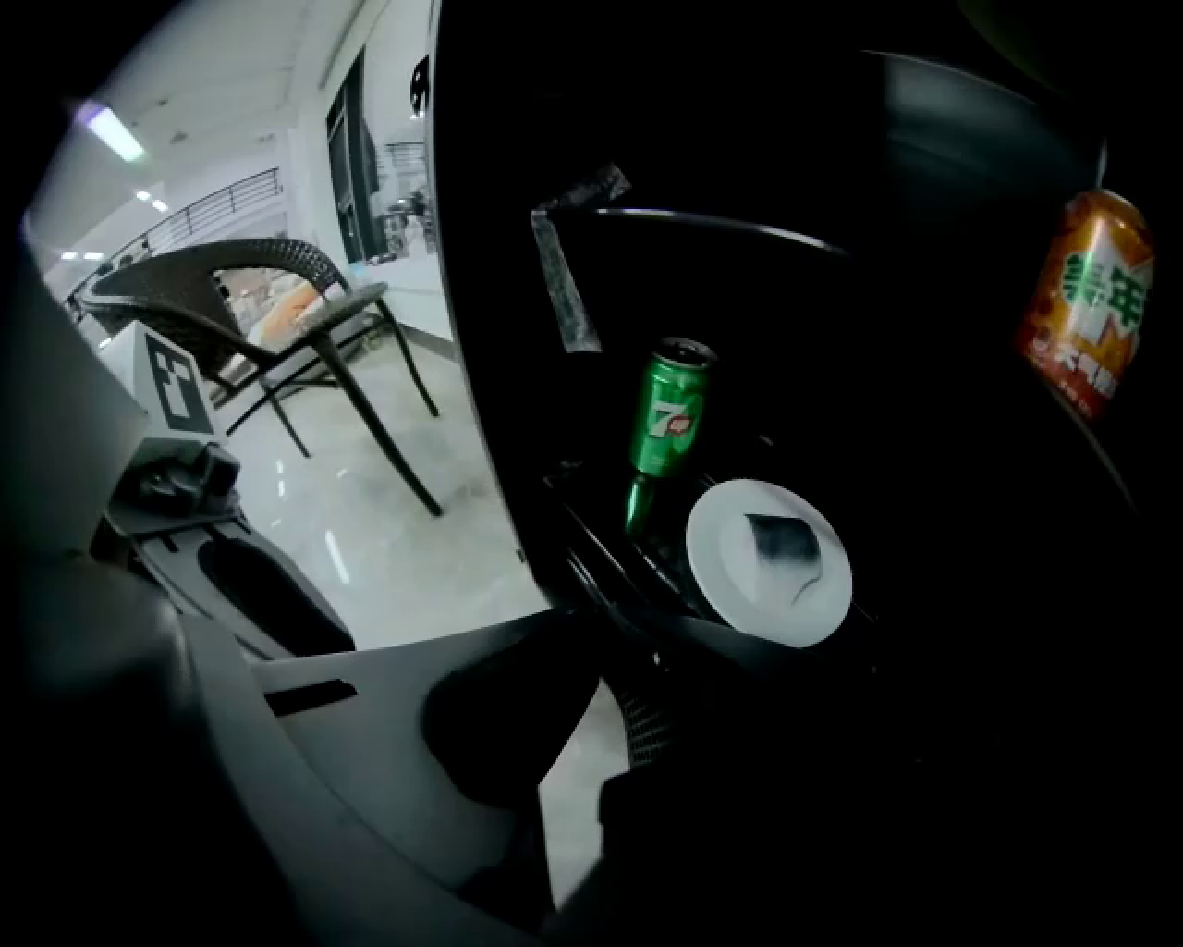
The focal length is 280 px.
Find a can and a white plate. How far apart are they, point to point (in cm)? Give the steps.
Can: at (675, 383), depth ≈ 18.3 cm
White plate: at (790, 609), depth ≈ 16.7 cm
Gap in the image plane ≈ 17.8 cm
Depth gap = 18.3 − 16.7 = 1.6 cm
Distance = √(gap in the image plane² + depth gap²) = √(17.8² + 1.6²) = 17.9 cm
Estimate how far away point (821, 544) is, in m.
0.197
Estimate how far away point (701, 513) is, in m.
0.222
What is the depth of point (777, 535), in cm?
19.7
